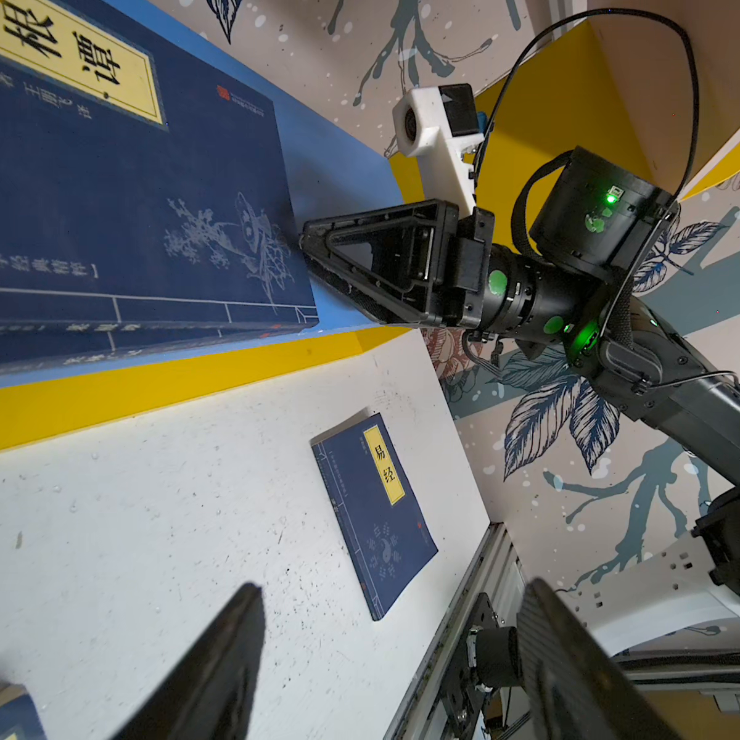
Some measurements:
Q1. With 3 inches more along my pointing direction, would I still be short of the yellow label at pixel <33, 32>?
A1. Yes

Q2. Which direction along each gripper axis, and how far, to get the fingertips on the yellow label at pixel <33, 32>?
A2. Left 4.6 inches, up 4.6 inches and forward 4.3 inches

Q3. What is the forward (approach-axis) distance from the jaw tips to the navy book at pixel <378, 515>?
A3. 11.8 inches

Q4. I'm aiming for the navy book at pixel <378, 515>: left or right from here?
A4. Left

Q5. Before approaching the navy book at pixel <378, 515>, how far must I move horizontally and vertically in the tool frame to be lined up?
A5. Left 0.4 inches and down 11.1 inches

